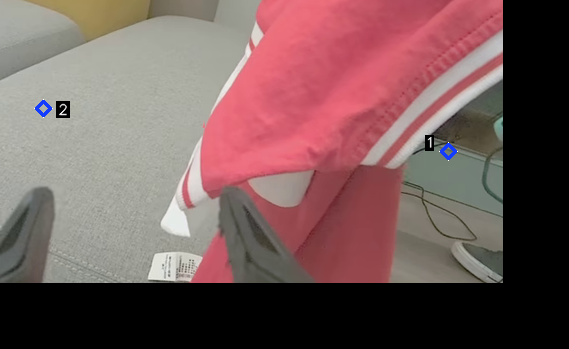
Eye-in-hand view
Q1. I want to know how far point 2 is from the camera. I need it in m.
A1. That's 0.53 m.

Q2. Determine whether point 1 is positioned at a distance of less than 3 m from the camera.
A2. Yes.

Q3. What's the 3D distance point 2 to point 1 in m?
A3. I get 1.28 m.

